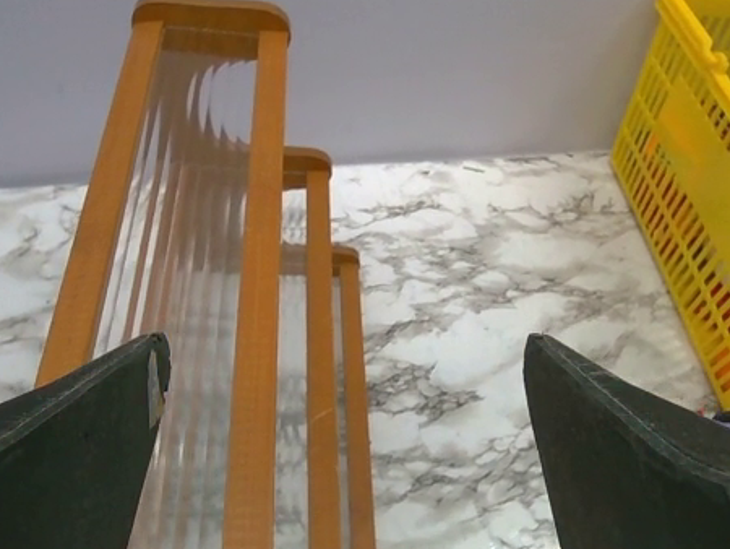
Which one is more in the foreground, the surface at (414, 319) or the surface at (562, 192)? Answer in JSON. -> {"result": "surface at (414, 319)"}
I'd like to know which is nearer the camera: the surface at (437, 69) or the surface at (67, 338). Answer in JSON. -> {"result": "surface at (67, 338)"}
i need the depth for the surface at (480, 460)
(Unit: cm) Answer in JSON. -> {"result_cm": 58.9}
